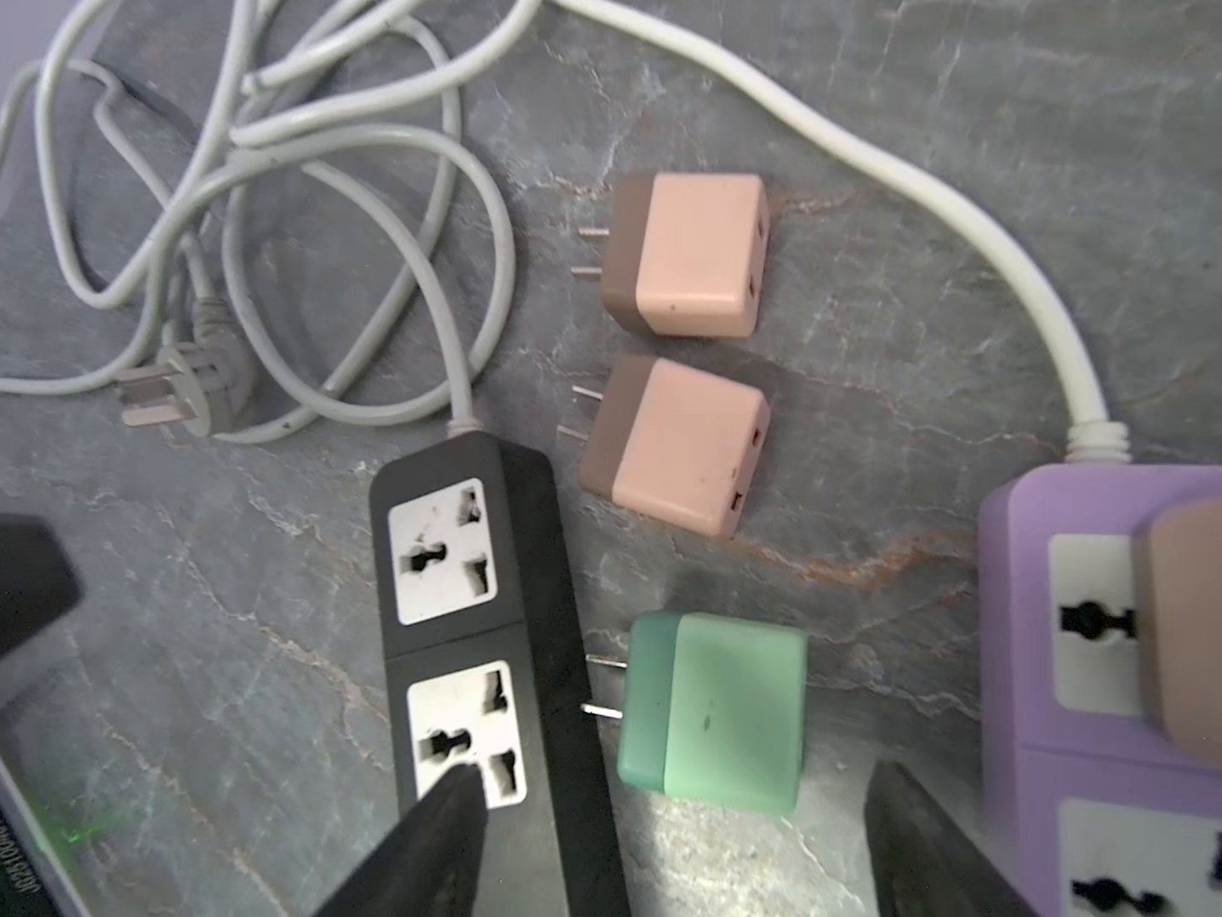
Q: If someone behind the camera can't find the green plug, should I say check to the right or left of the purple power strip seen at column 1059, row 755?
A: Left
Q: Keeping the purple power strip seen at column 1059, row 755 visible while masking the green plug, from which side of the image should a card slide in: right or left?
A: Left
